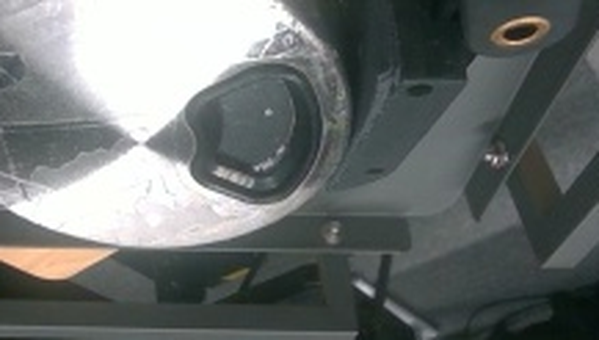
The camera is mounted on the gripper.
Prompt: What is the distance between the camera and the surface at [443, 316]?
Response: I'd estimate 221 centimeters.

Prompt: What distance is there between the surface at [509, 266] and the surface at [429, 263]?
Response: Roughly 24 centimeters.

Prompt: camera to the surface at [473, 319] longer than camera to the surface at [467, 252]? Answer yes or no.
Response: yes

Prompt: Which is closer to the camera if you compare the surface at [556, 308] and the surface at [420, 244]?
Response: Pretty sure it's the surface at [420, 244].

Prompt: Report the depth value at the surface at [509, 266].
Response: Maybe 194 centimeters.

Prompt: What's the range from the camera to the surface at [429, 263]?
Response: Roughly 190 centimeters.

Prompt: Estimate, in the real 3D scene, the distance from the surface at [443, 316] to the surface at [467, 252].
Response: Looks like 44 centimeters.

